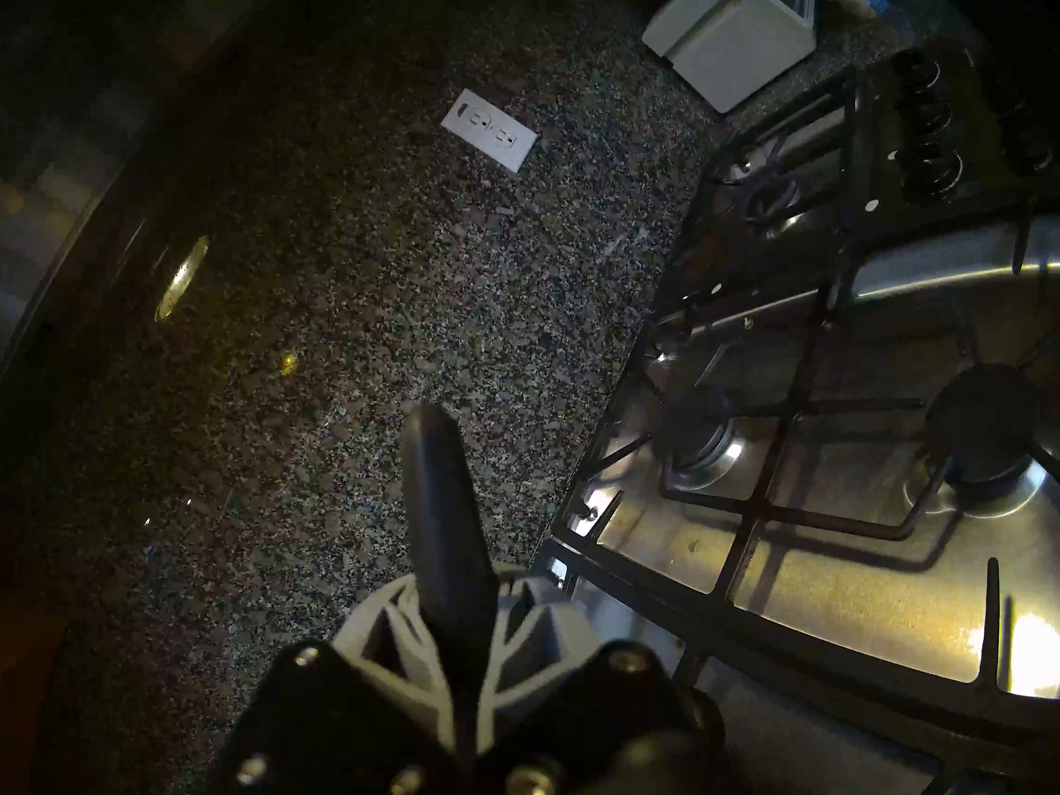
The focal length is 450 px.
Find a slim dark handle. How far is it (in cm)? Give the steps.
Location: (450, 561)
Opposite edges: (411, 557), (485, 544)
Span in the image = √((485 − 411)² + (557 − 544)²) = 75 px
Actual span ≈ 1.7 cm
Distance = focal length × actual span / span in the image = 450 × 1.7 / 75 = 10.2 cm
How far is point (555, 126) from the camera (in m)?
0.560
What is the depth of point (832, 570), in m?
0.242
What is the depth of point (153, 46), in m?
0.350
